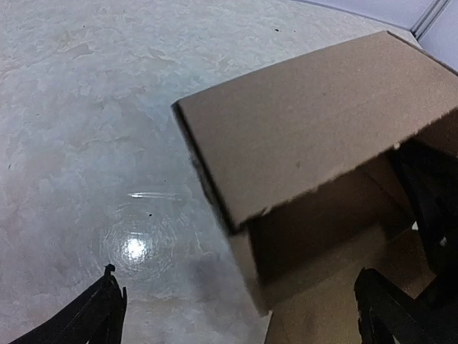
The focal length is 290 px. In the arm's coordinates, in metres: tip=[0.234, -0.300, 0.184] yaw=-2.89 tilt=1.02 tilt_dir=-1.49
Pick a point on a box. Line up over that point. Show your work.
Box: pixel (288, 140)
Going straight down, the gripper lands at: (188, 299)
Offset right in the image: about 0.003 m
Offset up in the image: about 0.036 m
Image right, in the arm's axes = (cos(yaw), sin(yaw)) = (cos(-2.89), sin(-2.89)) = (-0.969, -0.249)
Image up, in the arm's axes = (-sin(yaw), cos(yaw)) = (0.249, -0.969)
Move = offset right * image right + offset up * image up = 0.003 * (-0.969, -0.249) + 0.036 * (0.249, -0.969) = (0.006, -0.036) m
New position = tip + move = (0.234, -0.300) + (0.006, -0.036) = (0.240, -0.336) m
Length of the move = sqrt(0.006^2 + (-0.036)^2) = 0.036 m
Lined up before moving (within 0.02 m)? 0.036 >= 0.02, so no
